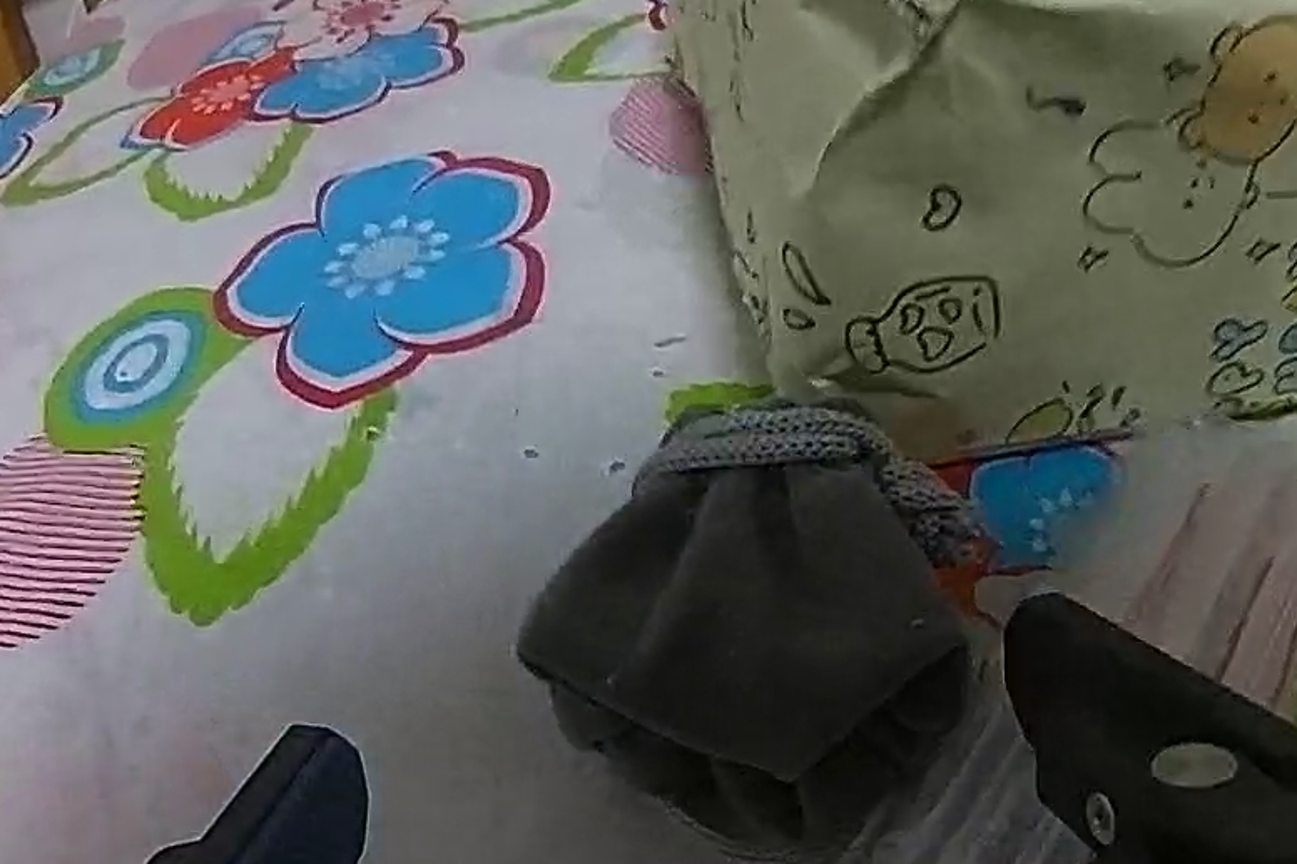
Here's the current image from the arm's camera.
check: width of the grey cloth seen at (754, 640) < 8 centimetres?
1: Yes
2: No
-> 1
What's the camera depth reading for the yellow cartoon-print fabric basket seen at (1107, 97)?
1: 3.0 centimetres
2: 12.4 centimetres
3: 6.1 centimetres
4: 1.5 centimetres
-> 2
